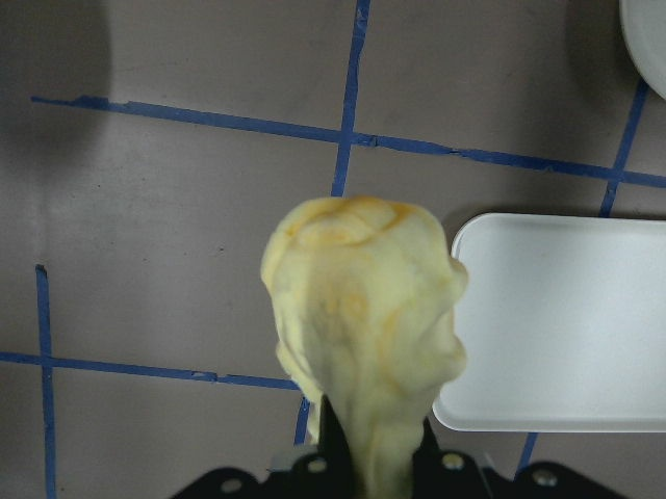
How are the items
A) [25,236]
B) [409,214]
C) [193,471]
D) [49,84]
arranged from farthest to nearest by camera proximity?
[193,471]
[25,236]
[49,84]
[409,214]

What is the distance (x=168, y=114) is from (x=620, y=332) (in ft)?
1.488

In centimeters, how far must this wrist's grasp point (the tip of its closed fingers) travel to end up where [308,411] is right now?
33.3

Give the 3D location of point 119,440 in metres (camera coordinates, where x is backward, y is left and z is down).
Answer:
(-0.475, 0.213, 0.188)

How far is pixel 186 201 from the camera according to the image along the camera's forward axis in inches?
16.01

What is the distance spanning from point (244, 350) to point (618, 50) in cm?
40.8

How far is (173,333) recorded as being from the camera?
0.443 metres

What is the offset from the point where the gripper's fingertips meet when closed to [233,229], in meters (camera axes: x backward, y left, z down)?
(-0.256, 0.099, -0.075)

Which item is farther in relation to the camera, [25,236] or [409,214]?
[25,236]

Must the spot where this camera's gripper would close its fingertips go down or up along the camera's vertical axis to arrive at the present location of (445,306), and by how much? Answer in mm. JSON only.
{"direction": "up", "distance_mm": 42}

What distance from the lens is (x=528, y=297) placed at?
44.7cm

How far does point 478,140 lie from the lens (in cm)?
40.3

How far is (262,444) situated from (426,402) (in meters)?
0.398

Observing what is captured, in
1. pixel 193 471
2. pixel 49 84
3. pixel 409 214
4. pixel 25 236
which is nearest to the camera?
pixel 409 214

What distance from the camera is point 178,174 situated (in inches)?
15.73

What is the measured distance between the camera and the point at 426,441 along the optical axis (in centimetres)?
12.7

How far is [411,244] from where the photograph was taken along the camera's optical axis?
0.430ft

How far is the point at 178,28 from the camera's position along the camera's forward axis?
36.7 cm

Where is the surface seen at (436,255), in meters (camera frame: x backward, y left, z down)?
(-0.134, -0.028, 0.002)

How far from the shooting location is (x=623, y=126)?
405 mm

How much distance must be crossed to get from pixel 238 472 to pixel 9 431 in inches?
18.96

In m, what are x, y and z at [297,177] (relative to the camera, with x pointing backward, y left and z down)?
(-0.405, 0.032, -0.061)

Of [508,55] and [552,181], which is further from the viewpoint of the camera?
[552,181]

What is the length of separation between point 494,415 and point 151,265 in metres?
0.360

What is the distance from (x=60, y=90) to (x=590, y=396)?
0.552 metres

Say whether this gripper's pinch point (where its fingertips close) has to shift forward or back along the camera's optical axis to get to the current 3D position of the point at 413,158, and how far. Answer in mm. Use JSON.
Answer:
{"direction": "forward", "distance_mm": 245}

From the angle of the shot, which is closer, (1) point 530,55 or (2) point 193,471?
(1) point 530,55
